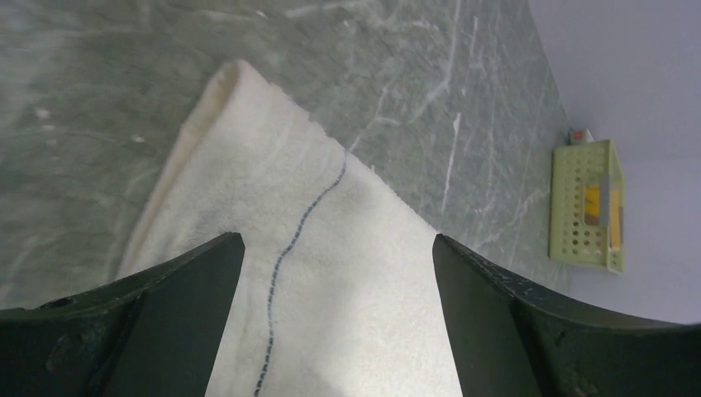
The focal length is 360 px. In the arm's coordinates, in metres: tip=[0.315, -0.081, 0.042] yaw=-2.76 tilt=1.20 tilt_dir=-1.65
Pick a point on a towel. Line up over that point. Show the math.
Towel: pixel (334, 331)
Spot straight below the gripper: (279, 240)
Gap right in the image: about 0.042 m
Gap up in the image: about -0.051 m
Image right, in the arm's axes = (cos(yaw), sin(yaw)) = (cos(-2.76), sin(-2.76)) = (-0.928, -0.372)
Image up, in the arm's axes = (-sin(yaw), cos(yaw)) = (0.372, -0.928)
Move = gap right * image right + gap up * image up = 0.042 * (-0.928, -0.372) + (-0.051) * (0.372, -0.928) = (-0.058, 0.032) m
New position = tip + move = (0.315, -0.081) + (-0.058, 0.032) = (0.257, -0.049) m
Length of the move = sqrt((-0.058)^2 + 0.032^2) = 0.066 m
Lined up already (within 0.02 m)? 0.066 >= 0.02, so no
